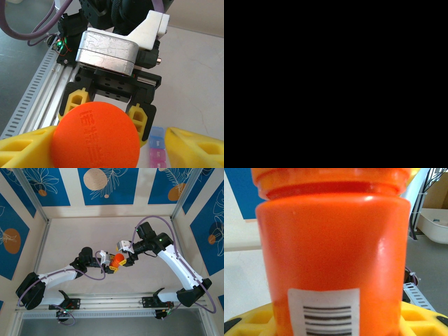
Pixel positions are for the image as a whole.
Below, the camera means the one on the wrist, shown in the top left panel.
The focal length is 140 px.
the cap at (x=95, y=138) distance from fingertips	0.022 m
